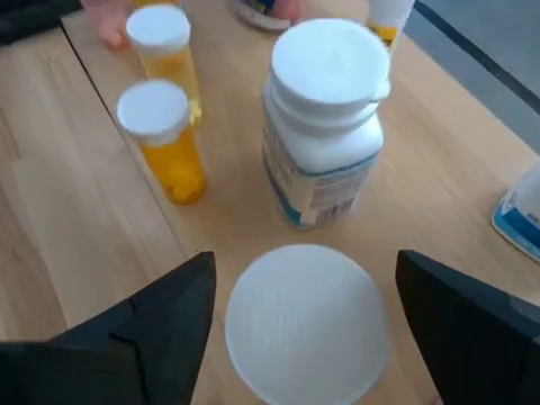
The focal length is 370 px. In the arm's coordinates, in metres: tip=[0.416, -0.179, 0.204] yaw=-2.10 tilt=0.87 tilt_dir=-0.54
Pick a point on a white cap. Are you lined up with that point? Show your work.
White cap: pixel (153, 108)
Spot straight below the gripper: (288, 351)
Gap right in the image ≈ -0.055 m
Gap up in the image ≈ 0.054 m
Image right, in the arm's axes = (cos(yaw), sin(yaw)) = (cos(-2.10), sin(-2.10)) = (-0.505, -0.863)
Image up, in the arm's axes = (-sin(yaw), cos(yaw)) = (0.863, -0.505)
Move = gap right × image right + gap up × image up = -0.055 × (-0.505, -0.863) + 0.054 × (0.863, -0.505) = (0.074, 0.020) m
Goal = tip + move = (0.416, -0.179) + (0.074, 0.020) = (0.490, -0.159) m
Length of the move = √(0.074² + 0.020²) = 0.077 m
Lined up (within 0.02 m)? 0.077 ≥ 0.02, so no
